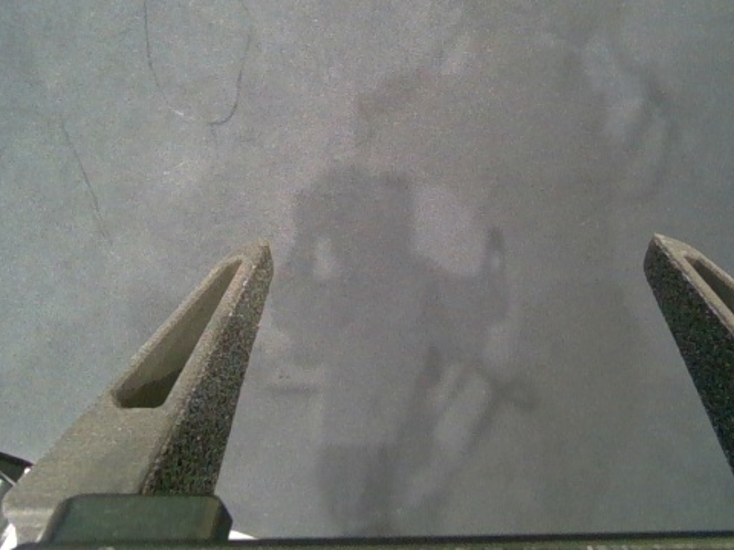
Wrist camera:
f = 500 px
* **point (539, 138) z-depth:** 26.3 cm
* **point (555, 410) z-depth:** 29.5 cm
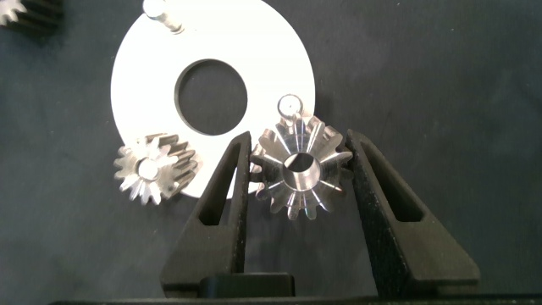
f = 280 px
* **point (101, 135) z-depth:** 19.8 cm
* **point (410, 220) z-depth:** 8.3 cm
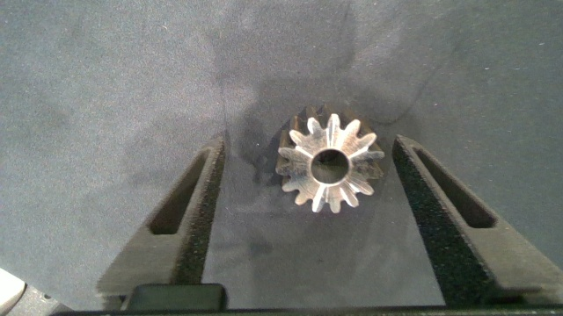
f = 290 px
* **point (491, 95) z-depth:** 12.3 cm
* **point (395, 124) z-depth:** 12.9 cm
